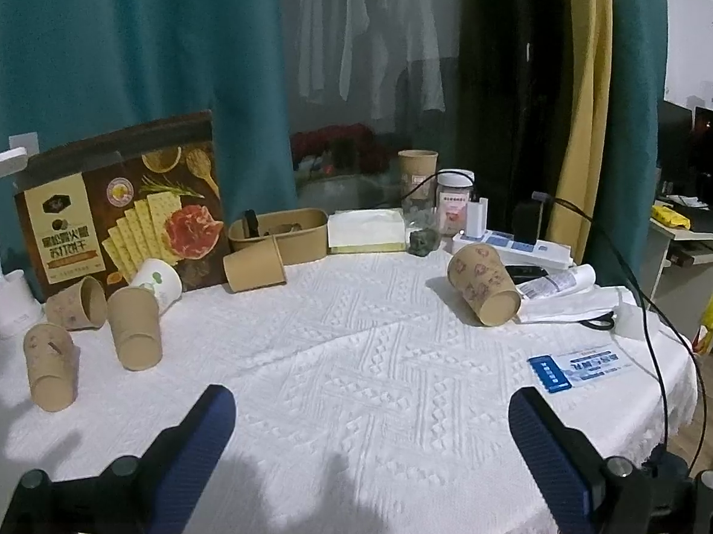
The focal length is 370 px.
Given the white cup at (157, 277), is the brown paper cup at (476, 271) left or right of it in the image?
Right
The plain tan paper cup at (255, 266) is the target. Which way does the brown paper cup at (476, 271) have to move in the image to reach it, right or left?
Left
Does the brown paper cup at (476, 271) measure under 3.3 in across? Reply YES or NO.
YES
